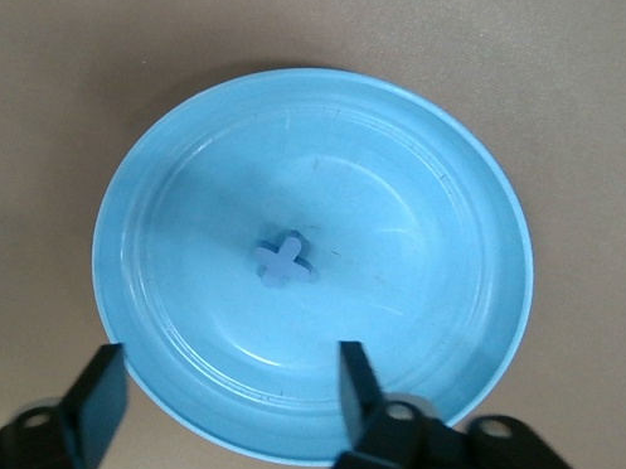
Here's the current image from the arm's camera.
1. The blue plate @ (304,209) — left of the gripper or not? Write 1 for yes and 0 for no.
0
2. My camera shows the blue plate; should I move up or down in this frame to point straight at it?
Up
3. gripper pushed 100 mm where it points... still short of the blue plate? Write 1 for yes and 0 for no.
0
